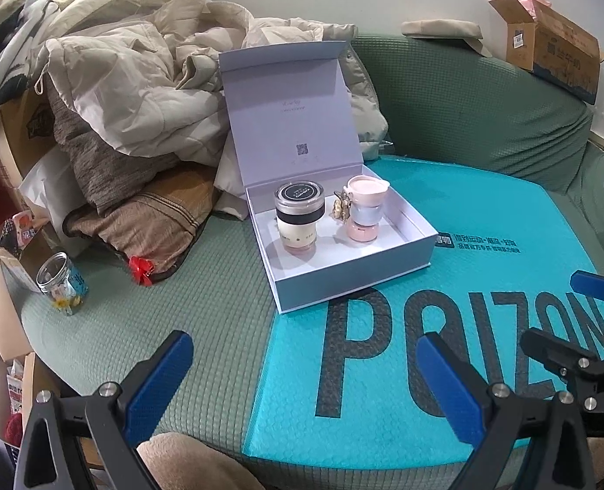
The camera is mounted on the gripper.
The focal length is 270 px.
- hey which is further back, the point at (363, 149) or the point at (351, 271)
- The more distant is the point at (363, 149).
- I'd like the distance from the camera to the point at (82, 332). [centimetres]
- It's about 29.4 cm away.
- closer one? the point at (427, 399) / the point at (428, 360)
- The point at (428, 360), by the look of it.
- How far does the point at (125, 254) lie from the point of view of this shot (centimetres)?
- It's roughly 38.6 cm from the lens.
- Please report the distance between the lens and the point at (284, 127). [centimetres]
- 42.9 cm from the camera.
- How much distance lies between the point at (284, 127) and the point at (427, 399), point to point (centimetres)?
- Estimated: 44.5 cm.
